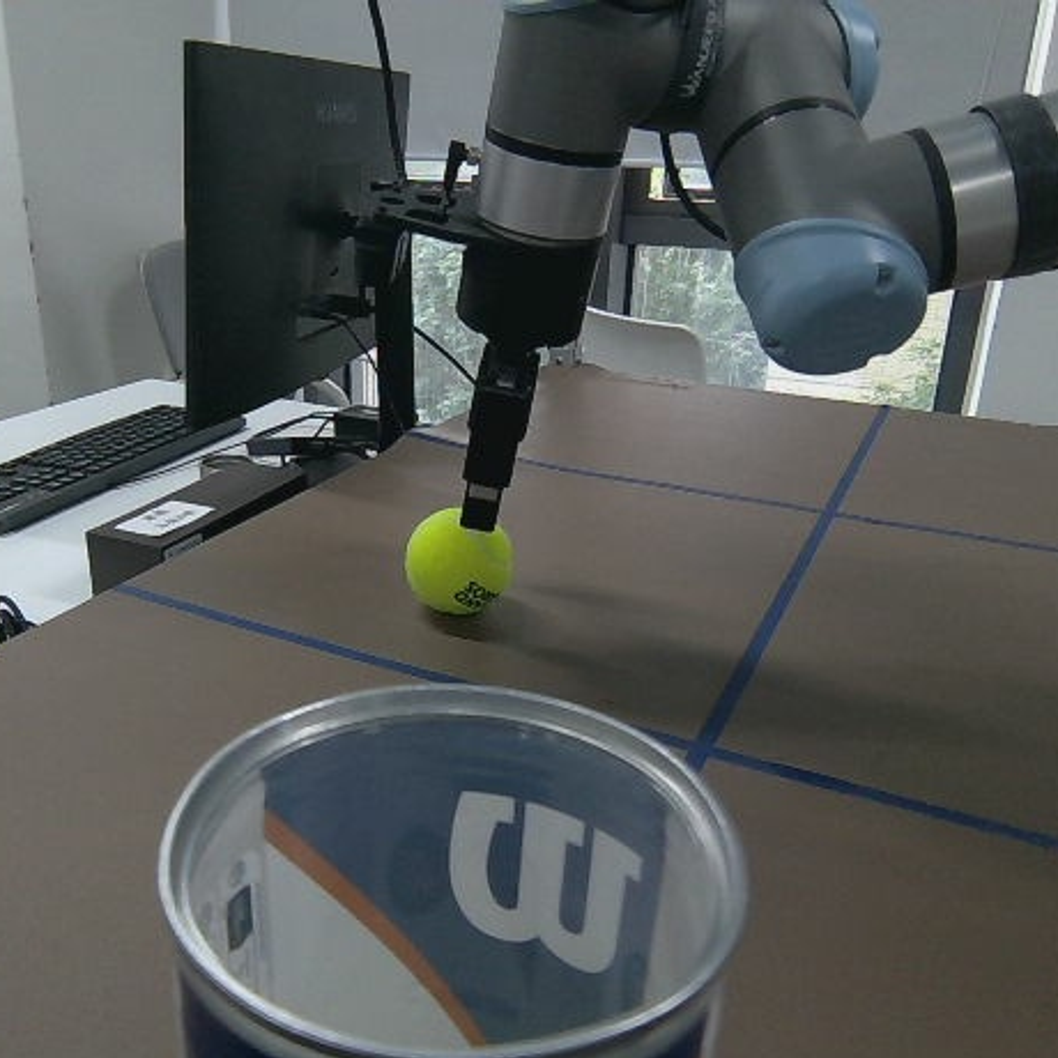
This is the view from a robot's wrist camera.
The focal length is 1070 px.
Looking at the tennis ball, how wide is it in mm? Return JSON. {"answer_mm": 69}
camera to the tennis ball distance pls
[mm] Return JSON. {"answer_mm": 662}
